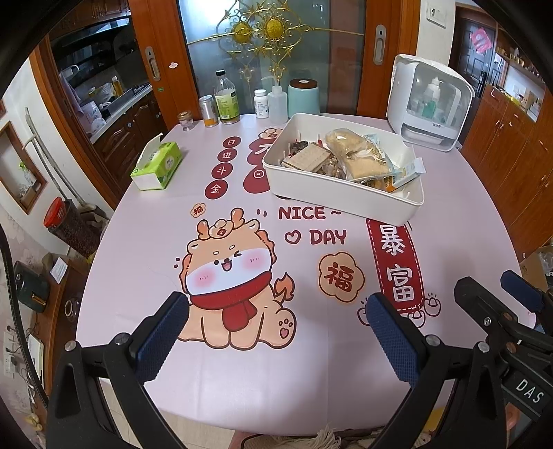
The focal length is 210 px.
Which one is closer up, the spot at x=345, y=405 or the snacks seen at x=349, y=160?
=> the spot at x=345, y=405
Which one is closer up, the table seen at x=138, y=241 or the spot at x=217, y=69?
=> the table seen at x=138, y=241
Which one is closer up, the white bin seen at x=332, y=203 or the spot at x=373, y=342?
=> the spot at x=373, y=342
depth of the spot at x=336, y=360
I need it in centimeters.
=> about 26.3 centimeters
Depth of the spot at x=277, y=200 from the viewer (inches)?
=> about 17.2 inches
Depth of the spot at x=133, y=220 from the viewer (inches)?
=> about 17.3 inches
